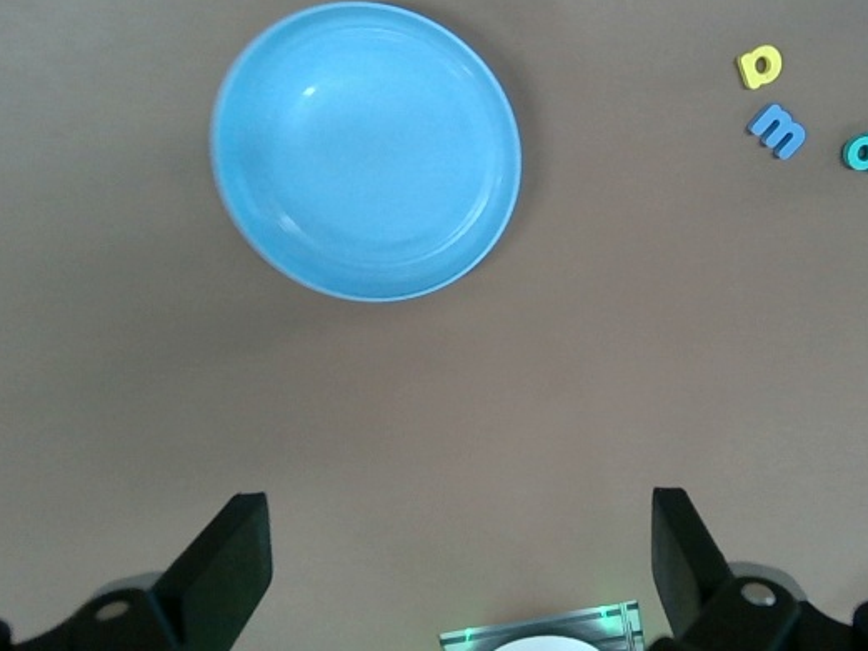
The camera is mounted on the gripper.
sideways alignment to the blue plate near 369,155 = Left: 82 millimetres.
the blue plate near 369,155 depth estimate = 438 millimetres.
